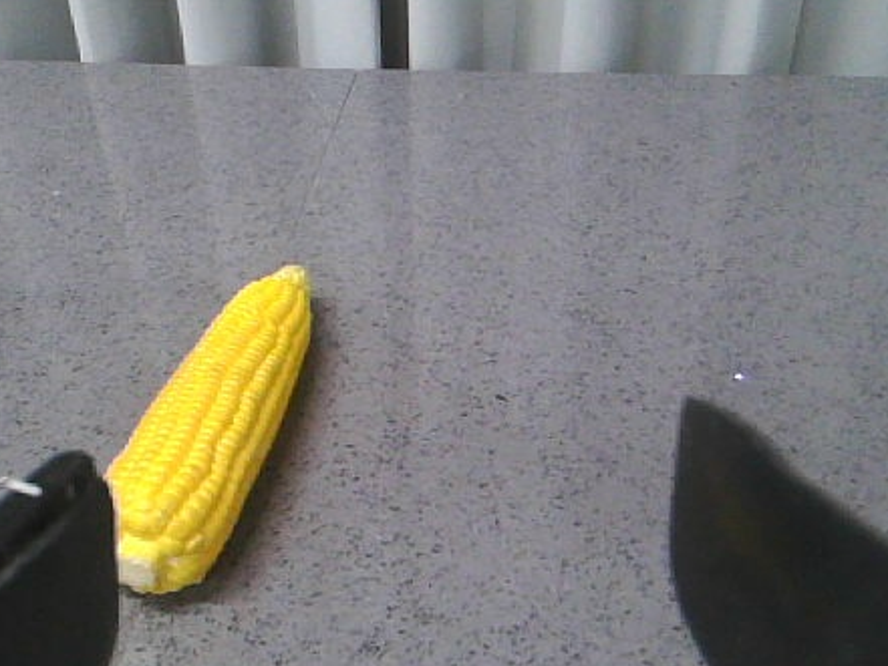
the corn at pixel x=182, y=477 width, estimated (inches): 1.8
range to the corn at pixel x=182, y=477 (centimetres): 34.2
